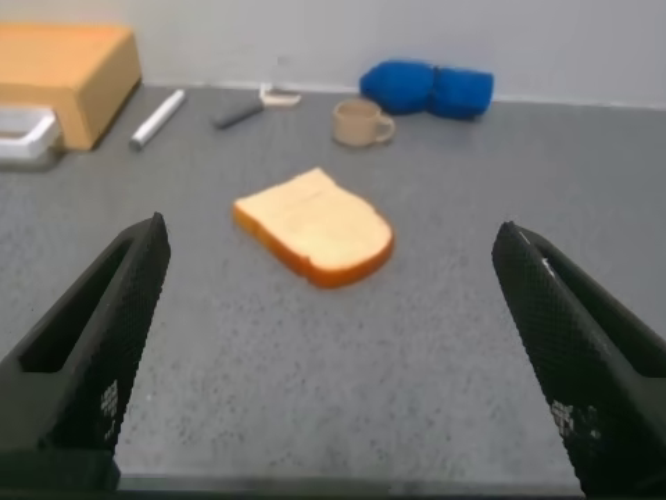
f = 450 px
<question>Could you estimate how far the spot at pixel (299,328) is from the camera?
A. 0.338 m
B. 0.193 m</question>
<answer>A. 0.338 m</answer>
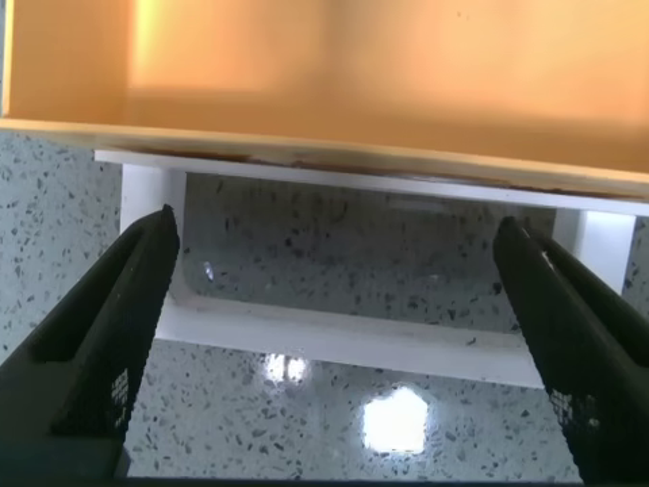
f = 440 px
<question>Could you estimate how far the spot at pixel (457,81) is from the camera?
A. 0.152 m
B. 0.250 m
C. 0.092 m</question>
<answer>A. 0.152 m</answer>
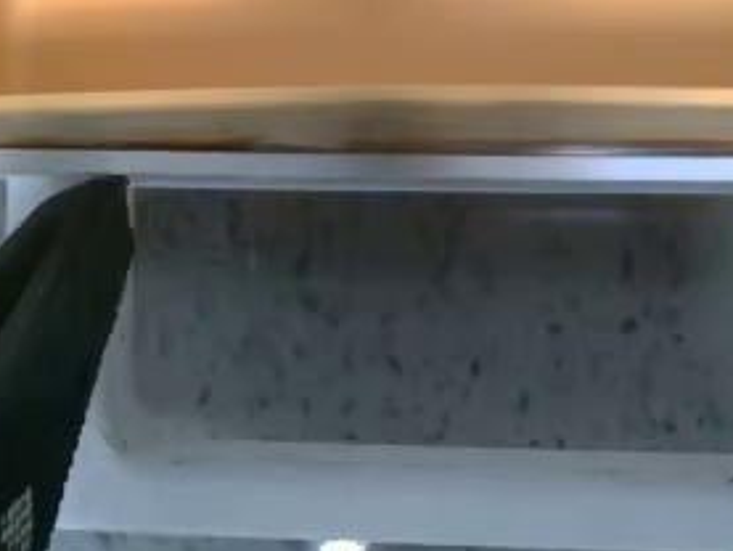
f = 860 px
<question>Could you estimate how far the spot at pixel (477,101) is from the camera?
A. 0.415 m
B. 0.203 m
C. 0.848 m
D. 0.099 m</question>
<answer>D. 0.099 m</answer>
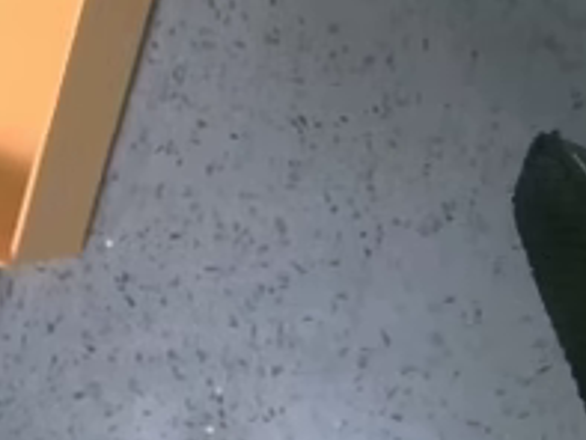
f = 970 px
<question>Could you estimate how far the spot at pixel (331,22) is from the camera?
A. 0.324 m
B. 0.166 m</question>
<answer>A. 0.324 m</answer>
